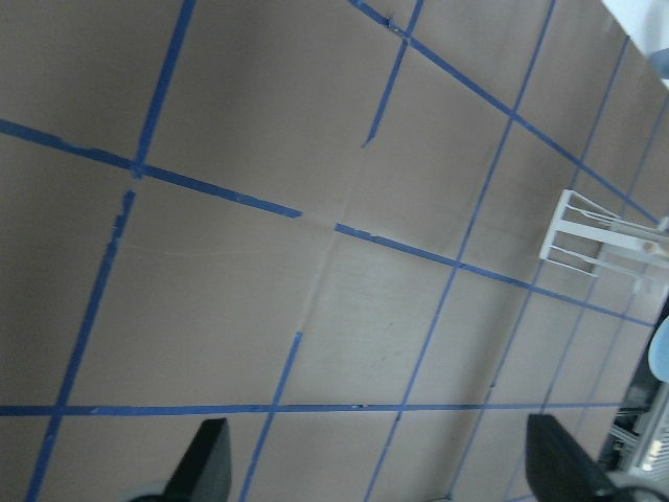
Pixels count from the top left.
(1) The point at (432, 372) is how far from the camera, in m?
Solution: 0.798
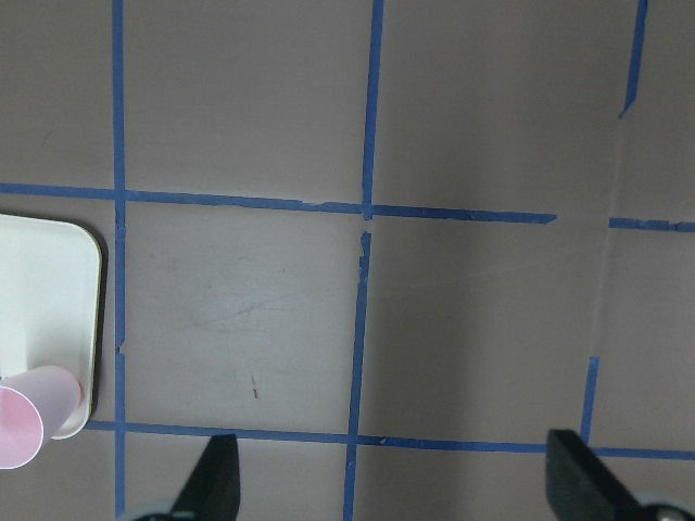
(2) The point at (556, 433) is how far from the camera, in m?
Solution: 0.141
